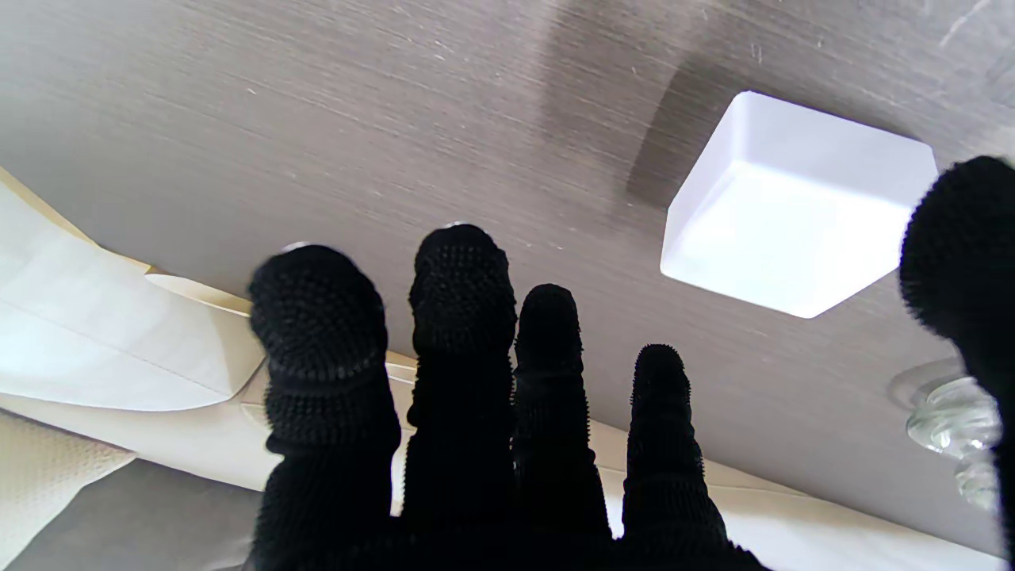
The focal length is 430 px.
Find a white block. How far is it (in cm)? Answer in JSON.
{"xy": [805, 187], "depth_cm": 10.9}
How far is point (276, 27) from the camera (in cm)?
14.7
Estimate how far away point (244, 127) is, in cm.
19.6
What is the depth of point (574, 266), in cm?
21.6
